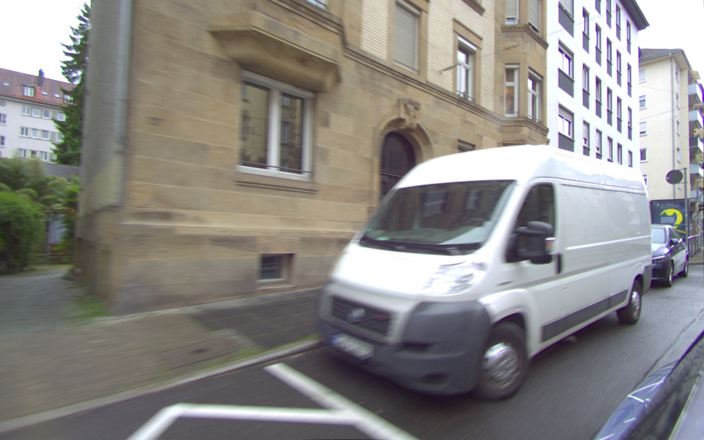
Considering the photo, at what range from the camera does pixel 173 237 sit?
5.86 meters

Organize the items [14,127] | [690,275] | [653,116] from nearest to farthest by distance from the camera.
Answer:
[690,275], [653,116], [14,127]

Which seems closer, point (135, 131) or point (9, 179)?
point (135, 131)

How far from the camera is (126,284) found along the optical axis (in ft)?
17.7

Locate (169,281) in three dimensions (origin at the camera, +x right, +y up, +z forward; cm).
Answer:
(-283, -101, 578)

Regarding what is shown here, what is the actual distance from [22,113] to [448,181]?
209 feet

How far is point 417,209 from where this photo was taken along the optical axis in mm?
5315

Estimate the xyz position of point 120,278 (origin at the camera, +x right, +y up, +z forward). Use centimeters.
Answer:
(-332, -88, 534)

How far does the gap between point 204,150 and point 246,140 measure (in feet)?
22.1

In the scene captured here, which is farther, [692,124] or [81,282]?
[692,124]

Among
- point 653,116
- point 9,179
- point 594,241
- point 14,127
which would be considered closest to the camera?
point 594,241

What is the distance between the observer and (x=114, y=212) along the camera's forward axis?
237 inches

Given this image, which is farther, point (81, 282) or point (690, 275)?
point (690, 275)

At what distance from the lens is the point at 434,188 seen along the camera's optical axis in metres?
4.38

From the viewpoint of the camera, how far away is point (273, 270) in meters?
7.46

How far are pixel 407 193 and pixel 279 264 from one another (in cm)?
382

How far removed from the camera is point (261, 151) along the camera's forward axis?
12320mm

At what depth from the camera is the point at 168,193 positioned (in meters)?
5.89

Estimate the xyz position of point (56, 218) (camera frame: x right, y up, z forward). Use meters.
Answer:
(-10.91, -0.11, 13.65)

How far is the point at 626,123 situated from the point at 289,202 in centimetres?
2590

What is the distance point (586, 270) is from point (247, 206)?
17.4ft

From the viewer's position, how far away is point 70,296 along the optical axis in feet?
28.1

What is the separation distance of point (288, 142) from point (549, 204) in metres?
8.37
